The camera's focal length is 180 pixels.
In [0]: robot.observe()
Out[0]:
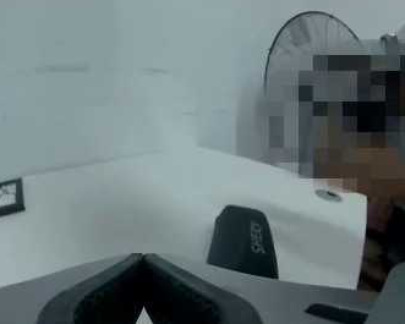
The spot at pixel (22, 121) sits 31.1 cm from the camera.
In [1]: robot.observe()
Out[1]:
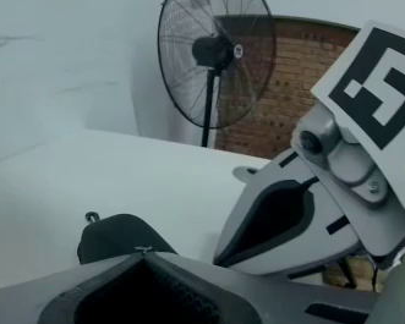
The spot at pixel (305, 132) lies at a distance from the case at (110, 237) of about 16.0 cm.
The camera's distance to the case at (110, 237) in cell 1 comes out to 12.5 cm.
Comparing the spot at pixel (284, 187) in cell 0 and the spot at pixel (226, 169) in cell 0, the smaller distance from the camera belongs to the spot at pixel (284, 187) in cell 0.
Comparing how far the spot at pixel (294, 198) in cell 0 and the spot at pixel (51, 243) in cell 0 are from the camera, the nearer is the spot at pixel (51, 243) in cell 0.
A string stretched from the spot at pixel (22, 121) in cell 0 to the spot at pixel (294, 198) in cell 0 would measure 67.1 cm.
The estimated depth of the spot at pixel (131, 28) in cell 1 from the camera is 64.9 cm.
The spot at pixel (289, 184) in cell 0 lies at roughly 47.7 cm from the camera.
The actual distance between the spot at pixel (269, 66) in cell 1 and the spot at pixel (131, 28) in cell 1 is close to 81.0 cm.
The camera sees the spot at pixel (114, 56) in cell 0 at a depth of 46.2 cm.
